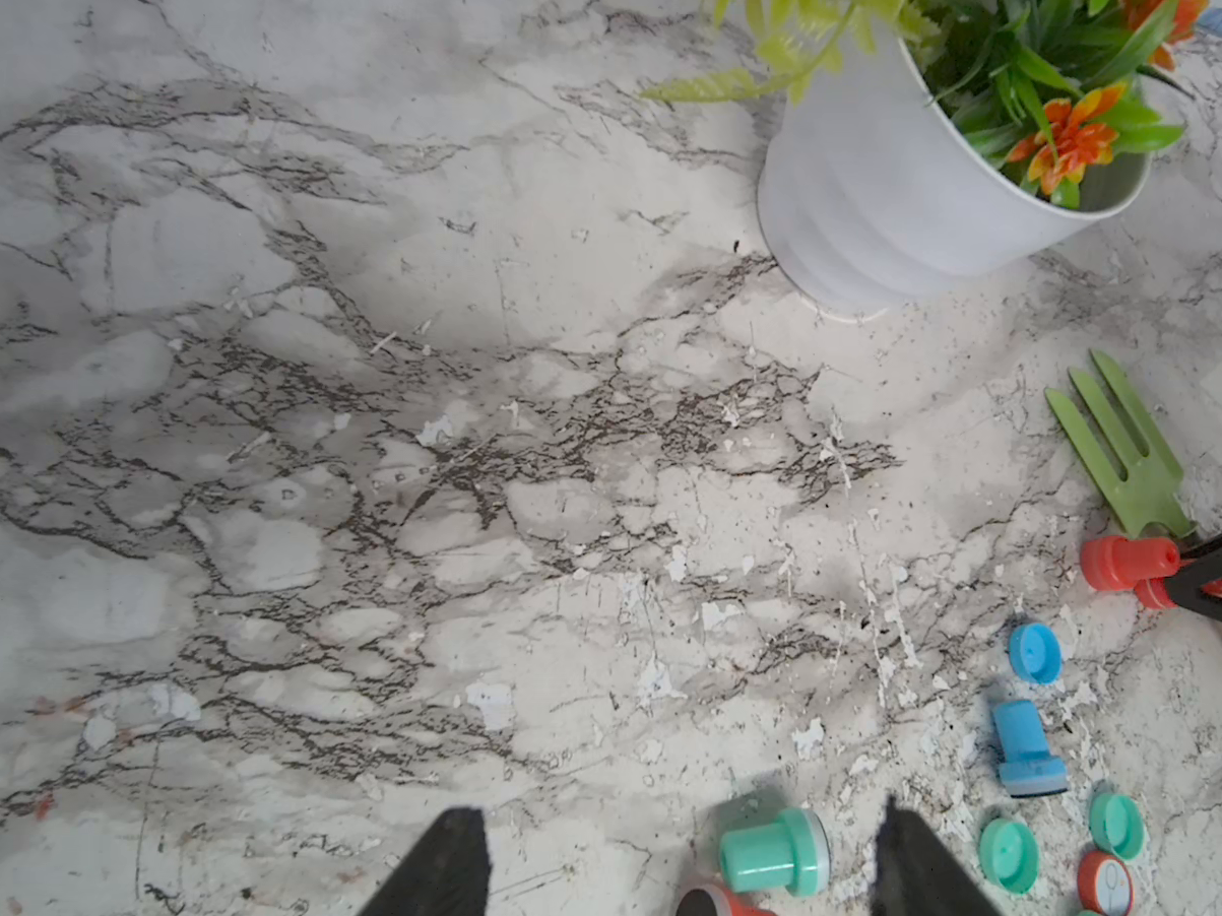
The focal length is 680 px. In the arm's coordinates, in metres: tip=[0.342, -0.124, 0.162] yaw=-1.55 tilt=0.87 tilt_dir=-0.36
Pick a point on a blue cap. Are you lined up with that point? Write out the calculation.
Blue cap: at (1032, 646)
Going straight down, the gripper lands at: (489, 751)
Offset right in the image ~ 0.250 m
Offset up in the image ~ 0.037 m
Image right, in the arm's axes = (cos(yaw), sin(yaw)) = (cos(-1.55), sin(-1.55)) = (0.021, -1.000)
Image up, in the arm's axes = (-sin(yaw), cos(yaw)) = (1.000, 0.021)
Move = offset right * image right + offset up * image up = 0.250 * (0.021, -1.000) + 0.037 * (1.000, 0.021) = (0.042, -0.249) m
New position = tip + move = (0.342, -0.124) + (0.042, -0.249) = (0.384, -0.373) m
Length of the move = sqrt(0.042**2 + (-0.249)**2) = 0.253 m
Lined up (within 0.02 m)? 0.253 >= 0.02, so no
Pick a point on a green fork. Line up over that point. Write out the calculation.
Green fork: at (1134, 472)
Going straight down, the gripper lands at: (489, 751)
Offset right in the image ~ 0.343 m
Offset up in the image ~ 0.127 m
Image right, in the arm's axes = (cos(yaw), sin(yaw)) = (cos(-1.55), sin(-1.55)) = (0.021, -1.000)
Image up, in the arm's axes = (-sin(yaw), cos(yaw)) = (1.000, 0.021)
Move = offset right * image right + offset up * image up = 0.343 * (0.021, -1.000) + 0.127 * (1.000, 0.021) = (0.134, -0.340) m
New position = tip + move = (0.342, -0.124) + (0.134, -0.340) = (0.476, -0.464) m
Length of the move = sqrt(0.134**2 + (-0.340)**2) = 0.365 m
Lined up already (within 0.02 m)? 0.365 >= 0.02, so no
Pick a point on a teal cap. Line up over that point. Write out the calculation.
Teal cap: at (1012, 857)
Going straight down, the gripper lands at: (489, 751)
Offset right in the image ~ 0.225 m
Offset up in the image ~ -0.047 m
Image right, in the arm's axes = (cos(yaw), sin(yaw)) = (cos(-1.55), sin(-1.55)) = (0.021, -1.000)
Image up, in the arm's axes = (-sin(yaw), cos(yaw)) = (1.000, 0.021)
Move = offset right * image right + offset up * image up = 0.225 * (0.021, -1.000) + (-0.047) * (1.000, 0.021) = (-0.042, -0.226) m
New position = tip + move = (0.342, -0.124) + (-0.042, -0.226) = (0.300, -0.350) m
Length of the move = sqrt((-0.042)**2 + (-0.226)**2) = 0.230 m
Lined up already (within 0.02 m)? 0.230 >= 0.02, so no
